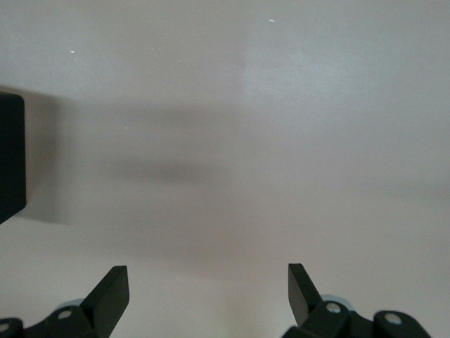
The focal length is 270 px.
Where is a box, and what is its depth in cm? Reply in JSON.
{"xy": [10, 158], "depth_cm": 46.7}
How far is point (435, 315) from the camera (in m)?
0.561
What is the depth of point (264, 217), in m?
0.518
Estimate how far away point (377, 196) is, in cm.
49.6
